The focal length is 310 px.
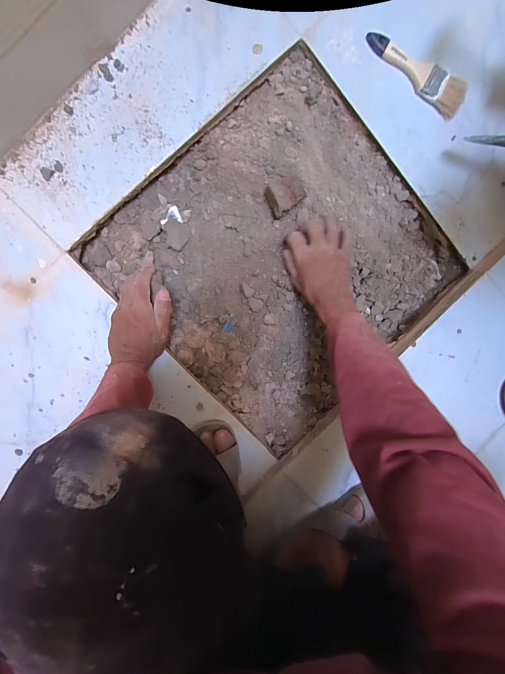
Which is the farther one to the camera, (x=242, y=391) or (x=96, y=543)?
(x=242, y=391)

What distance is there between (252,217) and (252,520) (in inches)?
21.14

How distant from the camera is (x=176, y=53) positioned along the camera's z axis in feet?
1.52

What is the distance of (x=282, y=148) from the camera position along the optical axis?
0.53 m

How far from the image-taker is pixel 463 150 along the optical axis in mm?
544

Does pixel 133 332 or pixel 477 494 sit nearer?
pixel 477 494

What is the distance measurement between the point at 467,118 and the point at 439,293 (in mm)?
306

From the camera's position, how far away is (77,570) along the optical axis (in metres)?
0.13

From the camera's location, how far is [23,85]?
409 millimetres

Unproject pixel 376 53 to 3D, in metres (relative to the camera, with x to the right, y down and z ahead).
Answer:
(0.202, -0.463, 0.500)

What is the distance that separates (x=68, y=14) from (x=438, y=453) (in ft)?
2.24

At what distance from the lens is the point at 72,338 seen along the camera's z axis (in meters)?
0.48

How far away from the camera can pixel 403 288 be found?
589mm

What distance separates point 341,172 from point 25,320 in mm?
589

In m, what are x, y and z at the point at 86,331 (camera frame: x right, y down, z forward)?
(-0.264, -0.009, 0.488)

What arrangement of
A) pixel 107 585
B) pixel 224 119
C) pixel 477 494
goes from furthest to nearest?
pixel 224 119
pixel 477 494
pixel 107 585

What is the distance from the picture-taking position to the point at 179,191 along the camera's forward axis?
528 millimetres

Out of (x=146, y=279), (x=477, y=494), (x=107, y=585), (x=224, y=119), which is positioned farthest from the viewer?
(x=224, y=119)

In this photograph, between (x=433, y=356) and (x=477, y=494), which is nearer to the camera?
(x=477, y=494)

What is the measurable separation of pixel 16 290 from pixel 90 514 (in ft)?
1.52

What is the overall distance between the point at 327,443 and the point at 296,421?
0.224ft

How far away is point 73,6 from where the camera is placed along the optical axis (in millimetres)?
396

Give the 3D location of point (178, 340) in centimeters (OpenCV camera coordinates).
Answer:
(-13.3, 0.7, 55.0)
